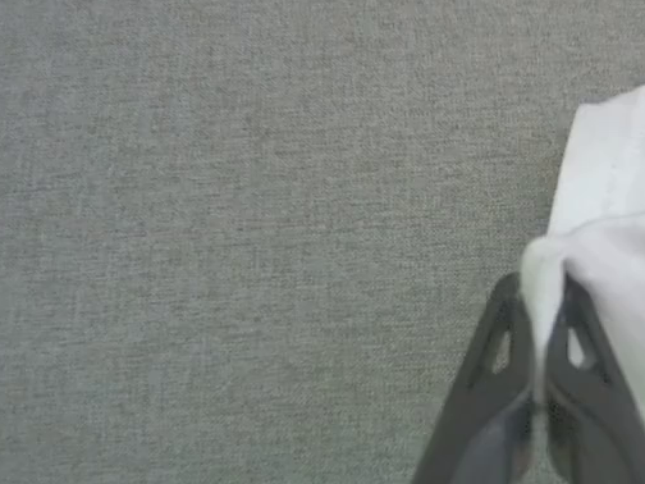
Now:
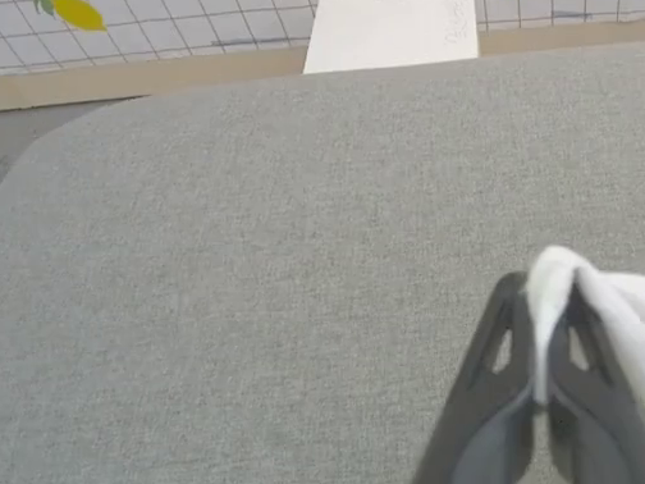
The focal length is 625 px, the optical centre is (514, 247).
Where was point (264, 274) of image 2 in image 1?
out of view
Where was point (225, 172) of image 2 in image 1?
out of view
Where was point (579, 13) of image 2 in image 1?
out of view
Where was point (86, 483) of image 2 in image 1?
out of view
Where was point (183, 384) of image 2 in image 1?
out of view
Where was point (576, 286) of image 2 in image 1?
on the gripper
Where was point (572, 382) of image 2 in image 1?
on the gripper
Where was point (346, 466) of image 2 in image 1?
[145, 72]
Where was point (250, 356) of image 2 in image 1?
out of view
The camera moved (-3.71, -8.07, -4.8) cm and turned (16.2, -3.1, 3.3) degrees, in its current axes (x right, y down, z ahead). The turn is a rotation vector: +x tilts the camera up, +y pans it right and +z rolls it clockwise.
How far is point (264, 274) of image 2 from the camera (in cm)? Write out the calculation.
Match in image 1: out of view, so can't triangulate
Depth ≈ 31.4 cm
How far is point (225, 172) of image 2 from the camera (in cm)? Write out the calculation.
Match in image 1: out of view, so can't triangulate
Depth ≈ 36.7 cm
